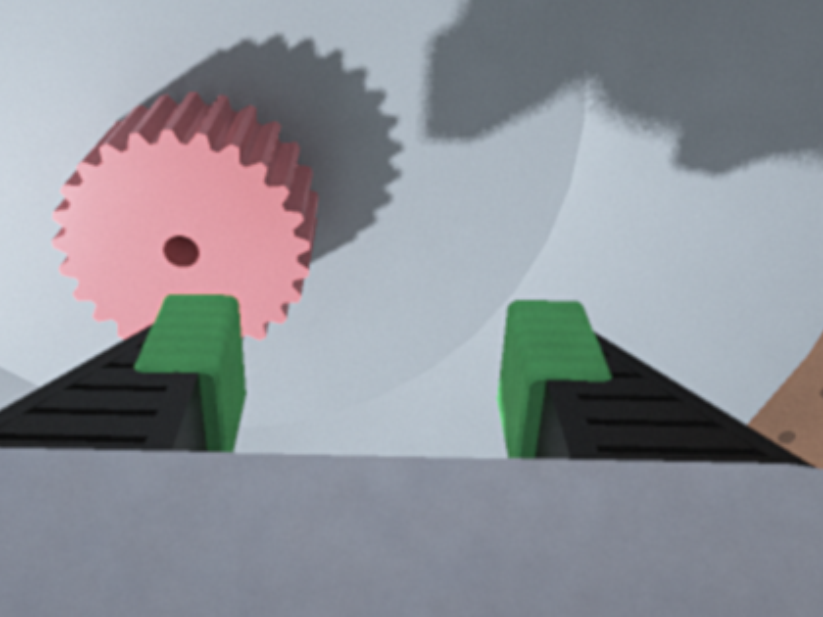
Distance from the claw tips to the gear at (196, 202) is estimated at 4.3 cm.
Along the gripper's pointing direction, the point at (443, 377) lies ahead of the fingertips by 4.7 cm.
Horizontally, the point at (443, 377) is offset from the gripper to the right.
